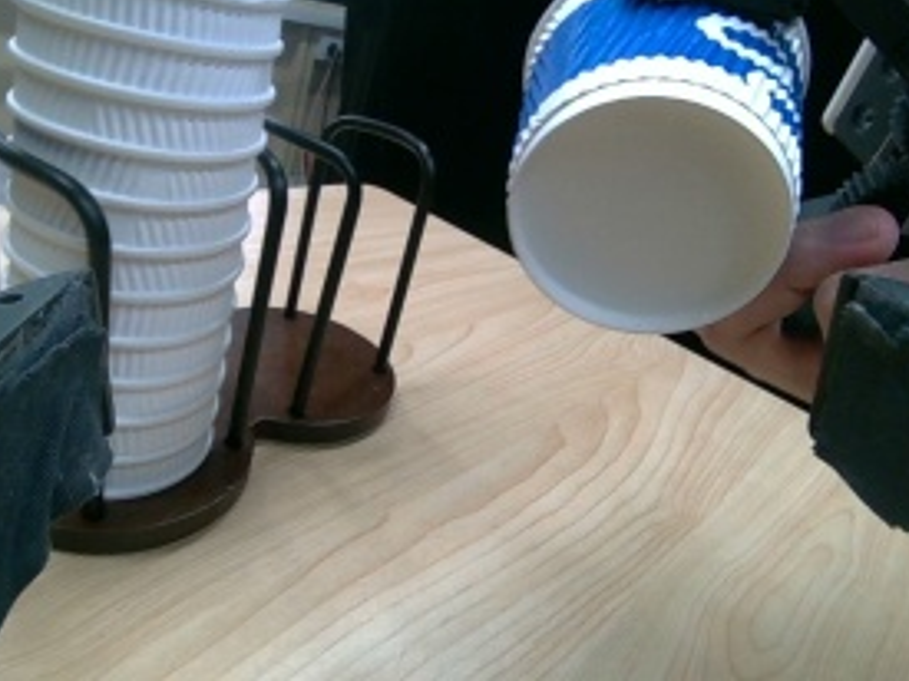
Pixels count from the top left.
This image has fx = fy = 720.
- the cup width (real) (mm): 55
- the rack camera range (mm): 305
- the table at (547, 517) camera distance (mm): 316
